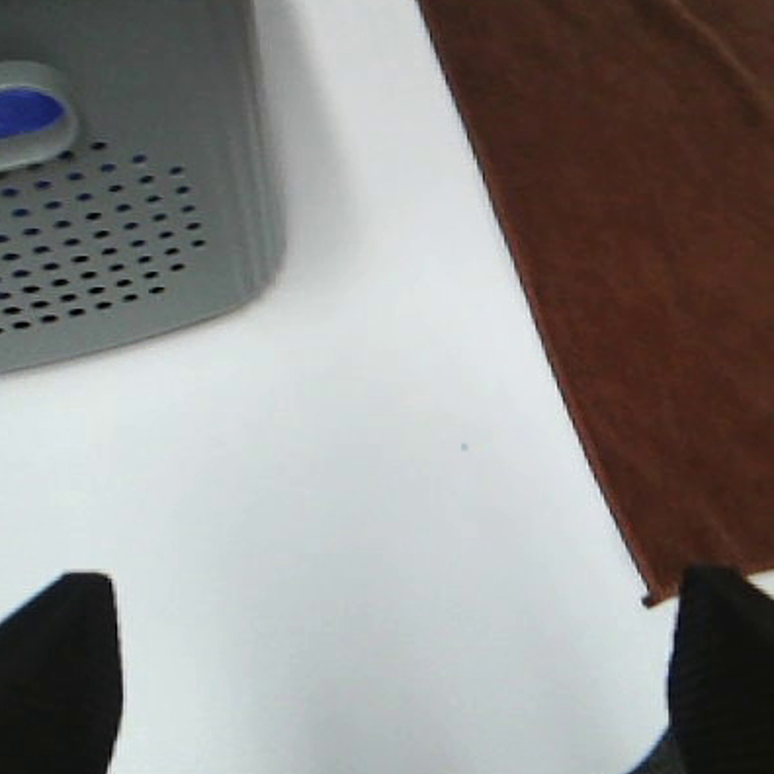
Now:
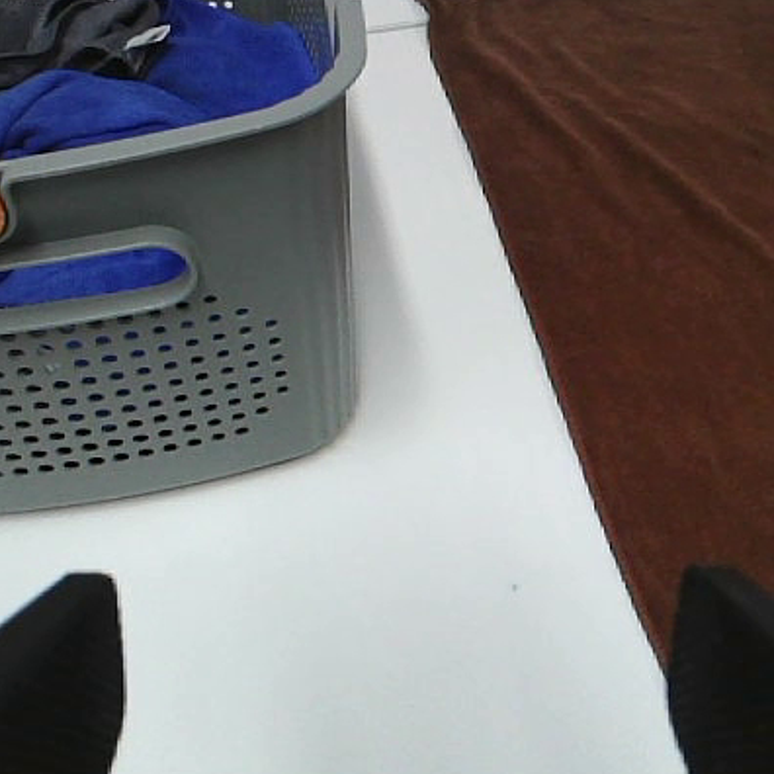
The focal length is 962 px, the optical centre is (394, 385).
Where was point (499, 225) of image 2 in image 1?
[431, 31]
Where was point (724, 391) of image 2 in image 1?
[680, 220]
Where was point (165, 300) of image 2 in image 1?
[43, 151]
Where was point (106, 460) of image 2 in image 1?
[5, 329]
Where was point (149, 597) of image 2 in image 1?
[69, 475]
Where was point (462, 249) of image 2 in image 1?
[393, 62]
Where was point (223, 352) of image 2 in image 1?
[123, 206]
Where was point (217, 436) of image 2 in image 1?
[130, 298]
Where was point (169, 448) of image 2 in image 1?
[75, 313]
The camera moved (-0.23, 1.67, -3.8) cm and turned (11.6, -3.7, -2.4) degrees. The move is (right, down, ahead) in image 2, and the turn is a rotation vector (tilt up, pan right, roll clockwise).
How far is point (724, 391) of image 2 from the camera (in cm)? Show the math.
Match in image 1: (680, 220)
Lens distortion: small
With the camera's turn undone = (680, 220) rotated by (-11.6, 3.7, 2.4) degrees = (748, 428)
Parallax in y = 428 − 391 = 37 px
Pixels from centre = 428 − 385 = 43 px
Depth = (focal length × move down − pixels from centre × move ahead) / parallax = (962 × 1.67 − 43 × (-3.8)) / 37 = (1606.54 − (-163.4)) / 37 = 1769.94 / 37 = 47.8 cm
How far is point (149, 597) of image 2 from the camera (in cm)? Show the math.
Match in image 1: (69, 475)
Lens distortion: small
With the camera's turn undone = (69, 475) rotated by (-11.6, 3.7, 2.4) degrees = (118, 661)
Parallax in y = 661 − 597 = 64 px
Pixels from centre = 661 − 385 = 276 px
Depth = (focal length × move down − pixels from centre × move ahead) / parallax = (962 × 1.67 − 276 × (-3.8)) / 64 = (1606.54 − (-1048.8)) / 64 = 2655.34 / 64 = 41.5 cm
